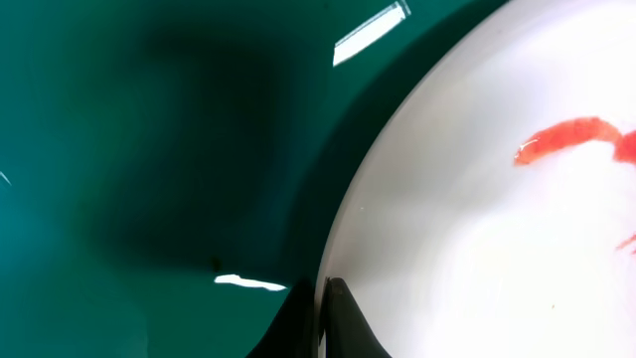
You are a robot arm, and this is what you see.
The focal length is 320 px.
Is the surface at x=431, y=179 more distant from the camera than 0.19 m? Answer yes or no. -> no
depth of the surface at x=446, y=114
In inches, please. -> Maybe 3.6 in.
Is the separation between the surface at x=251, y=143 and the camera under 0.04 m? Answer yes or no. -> no
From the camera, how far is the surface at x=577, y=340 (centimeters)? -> Looks like 12.8 cm.
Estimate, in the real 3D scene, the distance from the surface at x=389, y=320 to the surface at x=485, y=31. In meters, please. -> The distance is about 0.092 m.
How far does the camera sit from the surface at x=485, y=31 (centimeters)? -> Estimated at 8.6 cm.
